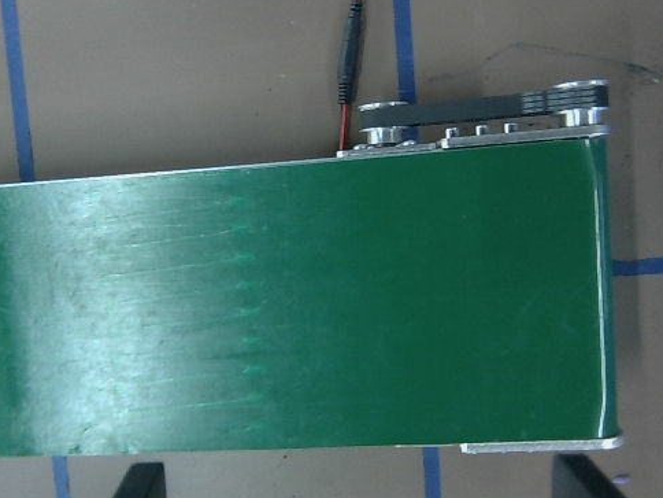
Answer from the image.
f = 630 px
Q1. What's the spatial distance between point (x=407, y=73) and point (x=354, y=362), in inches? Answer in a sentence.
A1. Going straight from point (x=407, y=73) to point (x=354, y=362) covers 6.8 inches.

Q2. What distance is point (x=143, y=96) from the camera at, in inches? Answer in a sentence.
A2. The image puts point (x=143, y=96) at a depth of 15.3 inches.

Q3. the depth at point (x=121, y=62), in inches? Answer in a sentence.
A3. The camera depth at point (x=121, y=62) is 15.2 inches.

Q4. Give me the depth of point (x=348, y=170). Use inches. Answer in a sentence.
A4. The distance from the camera to point (x=348, y=170) comes out to 12.8 inches.

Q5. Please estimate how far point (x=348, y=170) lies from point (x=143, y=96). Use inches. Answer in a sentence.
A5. As the crow flies, point (x=348, y=170) to point (x=143, y=96) is 6.0 inches.

